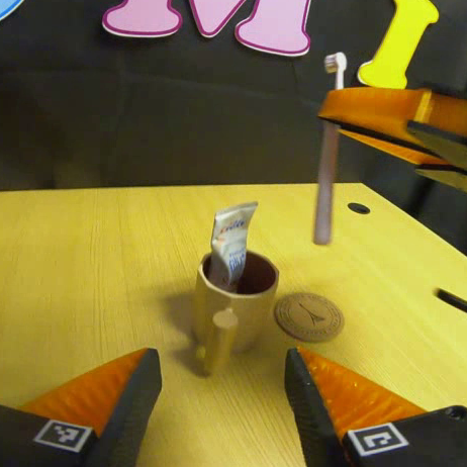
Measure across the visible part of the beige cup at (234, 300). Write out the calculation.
Physical size ~ 7.6 cm
Edge pixels: (193, 294), (272, 306)
Size in the image = sqrt((272 - 193)**2 + (306 - 294)**2) = 80 px
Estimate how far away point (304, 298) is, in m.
0.403
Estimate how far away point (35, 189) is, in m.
0.530
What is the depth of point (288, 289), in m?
0.420
